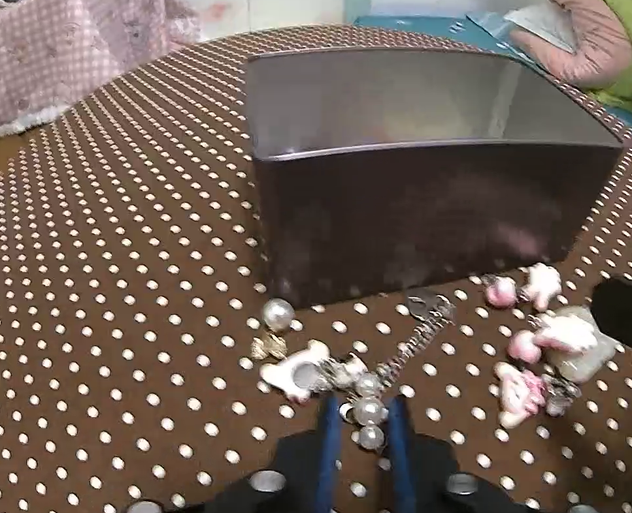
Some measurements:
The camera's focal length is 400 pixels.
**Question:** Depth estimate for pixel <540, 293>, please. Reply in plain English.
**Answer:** Pixel <540, 293> is at a depth of 14.5 centimeters.

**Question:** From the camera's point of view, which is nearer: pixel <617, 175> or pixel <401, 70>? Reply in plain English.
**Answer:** Depth-wise, of pixel <617, 175> and pixel <401, 70>, the nearer is pixel <401, 70>.

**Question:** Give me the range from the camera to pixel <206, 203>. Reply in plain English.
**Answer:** In this image, the depth of pixel <206, 203> is roughly 20.1 centimeters.

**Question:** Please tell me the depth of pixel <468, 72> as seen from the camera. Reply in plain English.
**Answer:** Relative to the camera, pixel <468, 72> sits at a depth of 18.7 centimeters.

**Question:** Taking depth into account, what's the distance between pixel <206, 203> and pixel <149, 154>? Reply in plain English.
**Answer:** Between pixel <206, 203> and pixel <149, 154>, the distance is 7.6 centimeters.

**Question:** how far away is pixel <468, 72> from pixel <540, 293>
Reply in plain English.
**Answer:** Measured in 3D, the distance from pixel <540, 293> to pixel <468, 72> is 12.2 centimeters.

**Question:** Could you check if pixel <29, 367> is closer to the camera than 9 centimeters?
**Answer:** No.

